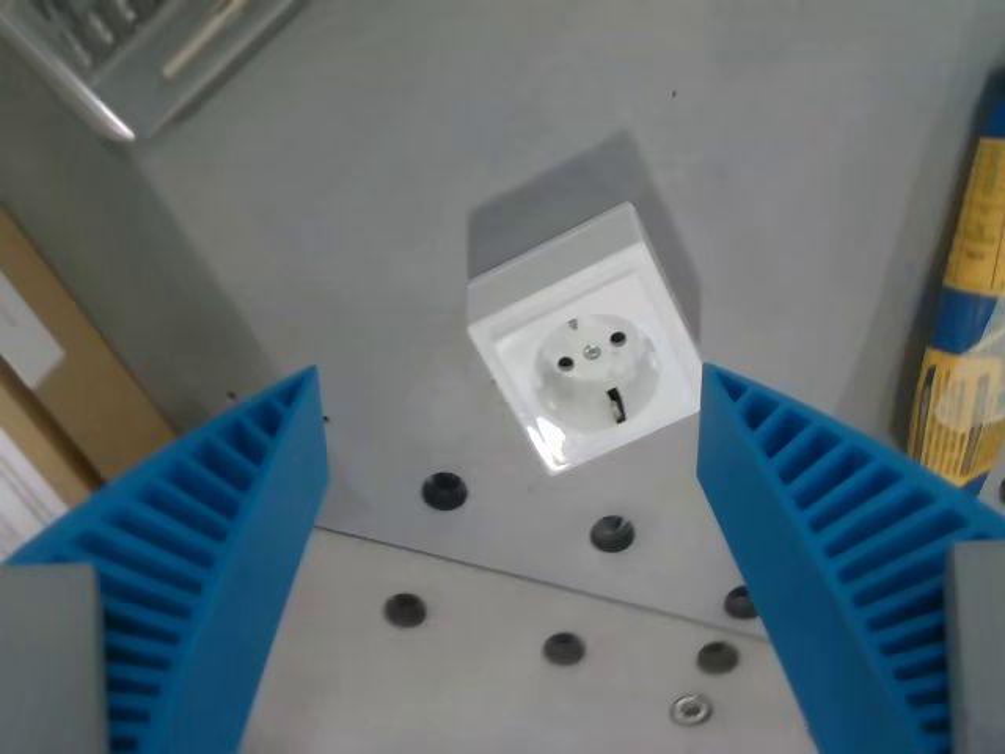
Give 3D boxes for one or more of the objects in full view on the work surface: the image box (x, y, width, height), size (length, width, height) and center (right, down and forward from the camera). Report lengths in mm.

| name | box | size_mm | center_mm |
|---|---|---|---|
| white power socket | [468, 204, 232, 270] | [62, 61, 49] | [29, -15, 320] |

